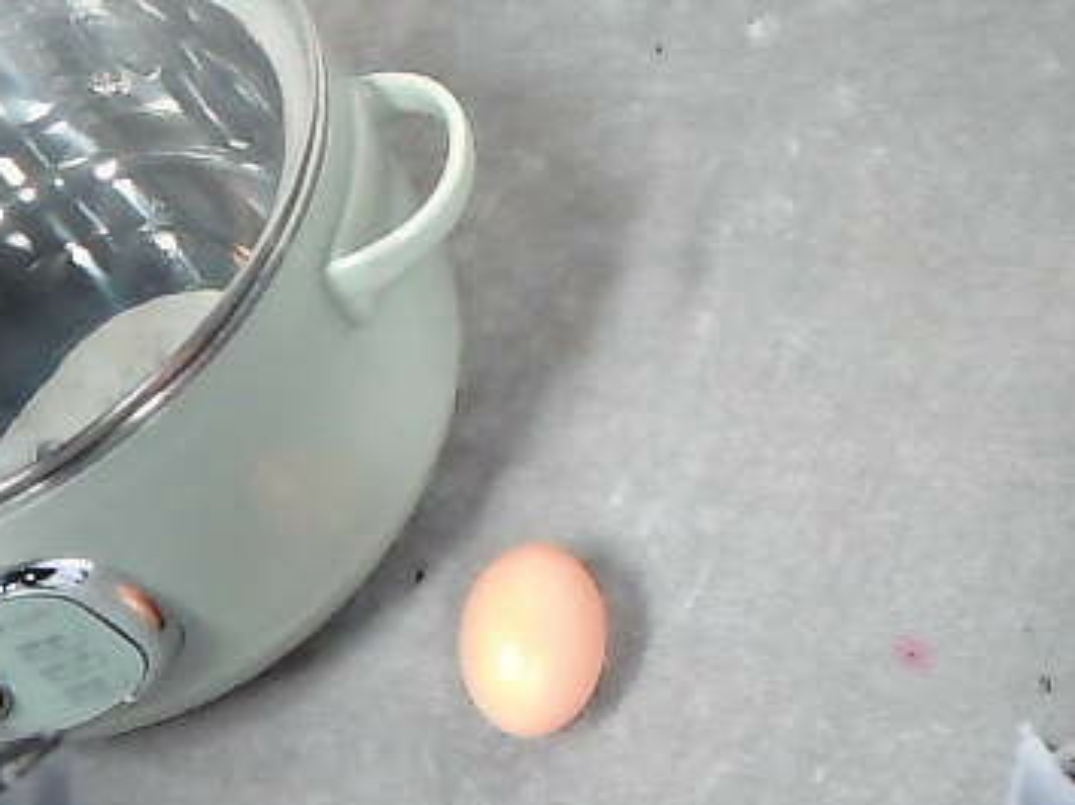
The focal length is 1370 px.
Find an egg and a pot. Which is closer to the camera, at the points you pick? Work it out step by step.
Egg: pixel (532, 639), depth: about 38.4 cm
Pot: pixel (19, 411), depth: about 49.1 cm
Depths: 38.4 < 49.1
Closer: egg
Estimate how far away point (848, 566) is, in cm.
41.3
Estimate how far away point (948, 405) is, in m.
0.430
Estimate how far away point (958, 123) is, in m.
0.483
